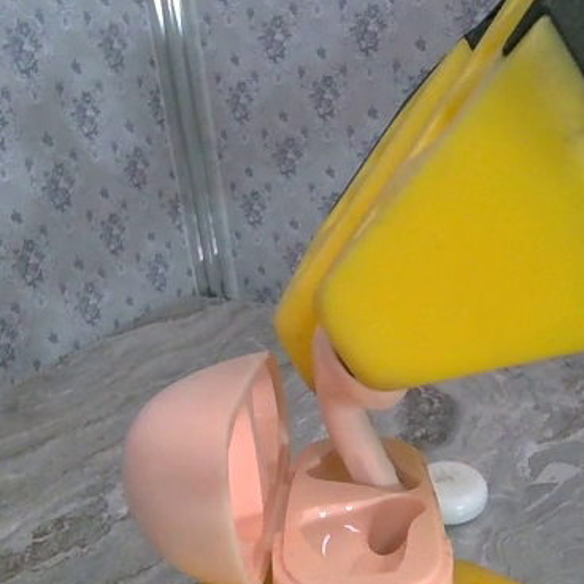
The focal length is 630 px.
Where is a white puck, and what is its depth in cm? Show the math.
Location: (461, 486)
Endpoints: (452, 462), (471, 520)
Apparent size = √((471 − 452)² + (520 − 462)²) = 61 px
Physical size ≈ 3.9 cm
Distance from the camera = focal length × physical size / apparent size = 630 × 3.9 / 61 = 40.3 cm
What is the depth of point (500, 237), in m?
0.064
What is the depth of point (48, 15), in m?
0.610
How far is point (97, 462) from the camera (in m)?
0.468
